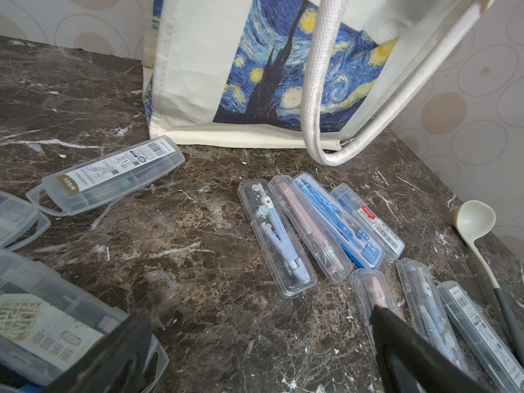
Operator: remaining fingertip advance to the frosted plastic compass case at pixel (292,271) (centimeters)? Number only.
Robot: 10.9
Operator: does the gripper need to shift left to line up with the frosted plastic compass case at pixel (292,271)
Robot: No.
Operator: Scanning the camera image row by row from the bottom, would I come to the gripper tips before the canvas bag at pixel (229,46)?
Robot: Yes.
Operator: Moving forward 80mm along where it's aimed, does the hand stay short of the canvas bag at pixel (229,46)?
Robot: Yes.
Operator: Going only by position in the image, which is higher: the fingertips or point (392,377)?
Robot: The fingertips.
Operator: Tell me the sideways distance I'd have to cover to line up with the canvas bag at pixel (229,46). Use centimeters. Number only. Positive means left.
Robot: +2.9
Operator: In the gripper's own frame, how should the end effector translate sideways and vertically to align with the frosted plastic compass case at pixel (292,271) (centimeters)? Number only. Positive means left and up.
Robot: (-3.4, -8.1)
